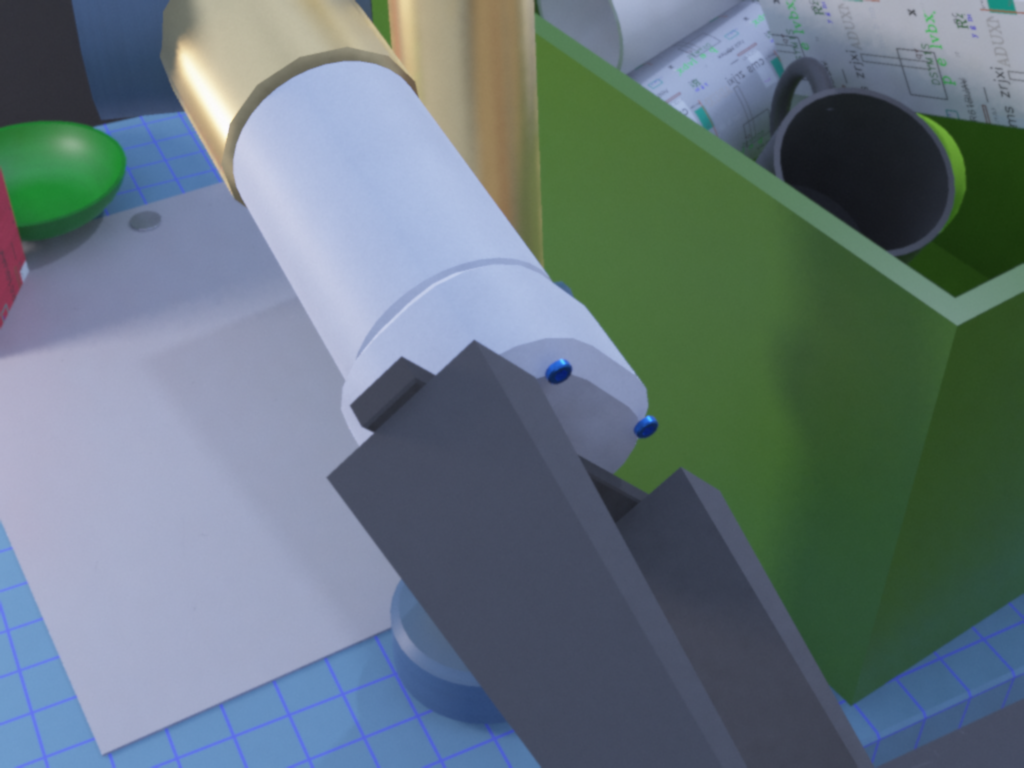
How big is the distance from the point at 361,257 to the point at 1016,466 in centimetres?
40.0

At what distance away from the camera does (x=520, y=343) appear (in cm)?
25.1

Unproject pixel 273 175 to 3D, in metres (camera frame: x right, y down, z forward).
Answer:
(-0.050, -0.044, 0.302)

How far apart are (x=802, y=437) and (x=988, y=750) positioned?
1.21 meters

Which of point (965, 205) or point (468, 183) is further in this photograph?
point (965, 205)

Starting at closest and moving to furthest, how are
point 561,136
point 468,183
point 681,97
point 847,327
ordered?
1. point 468,183
2. point 847,327
3. point 561,136
4. point 681,97

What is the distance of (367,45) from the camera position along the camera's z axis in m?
0.32

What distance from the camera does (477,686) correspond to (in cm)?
60.9

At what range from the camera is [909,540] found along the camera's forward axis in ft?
1.88

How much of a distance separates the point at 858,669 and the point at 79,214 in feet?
1.74

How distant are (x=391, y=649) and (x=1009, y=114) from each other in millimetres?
373

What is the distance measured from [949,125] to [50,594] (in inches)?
22.29

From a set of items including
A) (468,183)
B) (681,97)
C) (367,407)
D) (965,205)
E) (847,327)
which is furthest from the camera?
(965,205)

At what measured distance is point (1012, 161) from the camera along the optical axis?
2.688 feet

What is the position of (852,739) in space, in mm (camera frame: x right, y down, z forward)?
(61, 64, 258)

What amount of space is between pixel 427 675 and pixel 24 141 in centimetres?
51.6

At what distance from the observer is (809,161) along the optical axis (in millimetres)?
727

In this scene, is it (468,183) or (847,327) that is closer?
(468,183)

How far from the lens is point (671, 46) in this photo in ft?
2.50

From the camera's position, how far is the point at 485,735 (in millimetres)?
629

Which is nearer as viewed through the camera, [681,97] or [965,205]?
[681,97]

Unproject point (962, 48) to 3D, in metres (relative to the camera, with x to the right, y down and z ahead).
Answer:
(0.201, -0.150, 0.642)

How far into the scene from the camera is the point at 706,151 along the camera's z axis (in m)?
0.57
